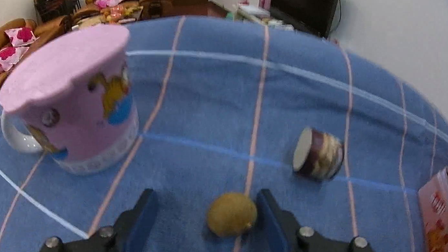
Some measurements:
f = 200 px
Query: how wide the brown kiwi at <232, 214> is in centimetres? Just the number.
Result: 2.8
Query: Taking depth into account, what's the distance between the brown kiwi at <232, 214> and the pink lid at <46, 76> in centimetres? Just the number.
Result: 12.9
